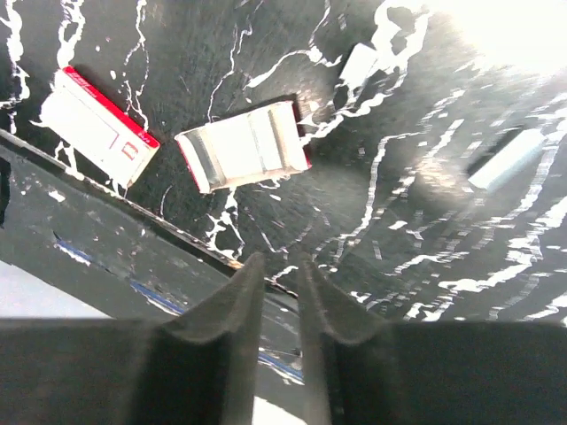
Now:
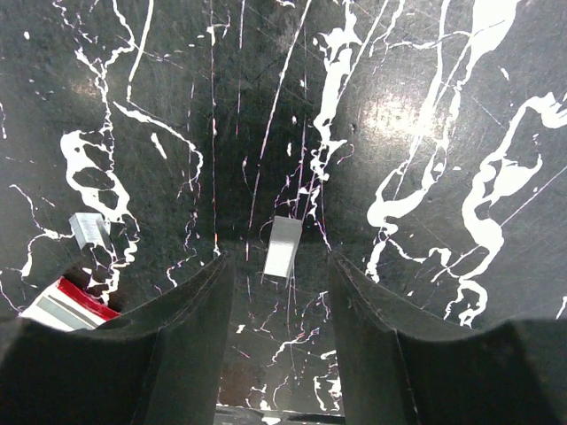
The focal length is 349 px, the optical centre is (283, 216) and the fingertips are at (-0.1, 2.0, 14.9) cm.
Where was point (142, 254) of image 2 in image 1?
[378, 111]
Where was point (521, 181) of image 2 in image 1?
out of view
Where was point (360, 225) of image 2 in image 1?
out of view
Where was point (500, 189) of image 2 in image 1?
out of view
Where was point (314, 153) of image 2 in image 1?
out of view
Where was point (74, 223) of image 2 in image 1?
[346, 53]
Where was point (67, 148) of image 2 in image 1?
out of view
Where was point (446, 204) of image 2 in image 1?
out of view
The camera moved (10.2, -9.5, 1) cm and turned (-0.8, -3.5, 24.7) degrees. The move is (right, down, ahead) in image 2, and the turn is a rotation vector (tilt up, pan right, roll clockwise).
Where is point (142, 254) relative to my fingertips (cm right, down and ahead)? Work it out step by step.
Match in image 1: (378, 111)
Lens distortion: small
With the camera's turn undone = (378, 111) rotated by (0.8, 3.5, -24.7) degrees = (346, 69)
Parallax in x = 346 − 142 = 204 px
Pixels from centre = 346 − 283 = 63 px
Depth = (focal length × move right − pixels from centre × move ahead) ÷ parallax = (349 × 10.2 − 63 × 1) ÷ 204 = (3559.8 − 63) ÷ 204 = 3496.8 ÷ 204 = 17.1 cm
Right of the camera = (x − centre x) × depth ÷ focal length = (142 − 283) × 17.1 ÷ 349 = -6.9 cm
Down from the camera = (y − centre y) × depth ÷ focal length = (254 − 216) × 17.1 ÷ 349 = 1.9 cm
From the fingertips = (right, down, depth) − fingertips = (-6.9, 1.9, 17.1) − (-0.1, 2.0, 14.9) = (-6.8, -0.1, 2.2) cm
Between the fingers? no
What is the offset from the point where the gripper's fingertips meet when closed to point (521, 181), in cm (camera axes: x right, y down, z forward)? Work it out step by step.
Match in image 1: out of view, so can't triangulate
Estimated depth ≈ 14.0 cm
Right of the camera ≈ 9.7 cm
Down from the camera ≈ -1.4 cm
From the fingertips = (right, down, depth) − fingertips = (9.7, -1.4, 14.0) − (-0.1, 2.0, 14.9) = (9.8, -3.4, -0.9) cm
Between the fingers? no
